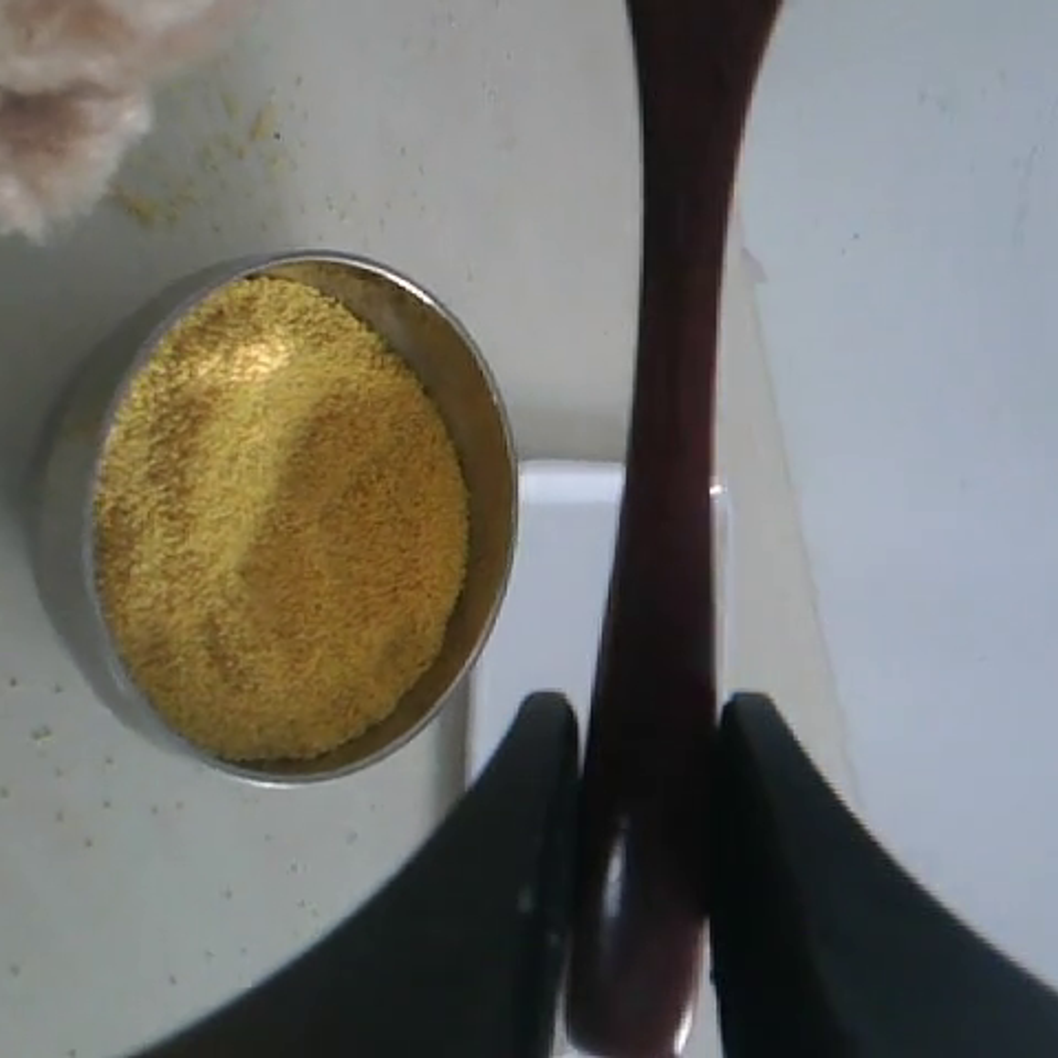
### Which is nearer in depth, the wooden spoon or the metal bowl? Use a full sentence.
Of the wooden spoon and the metal bowl, nearest the camera position is the wooden spoon.

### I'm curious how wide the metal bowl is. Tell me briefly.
The width across the metal bowl works out to 13.8cm.

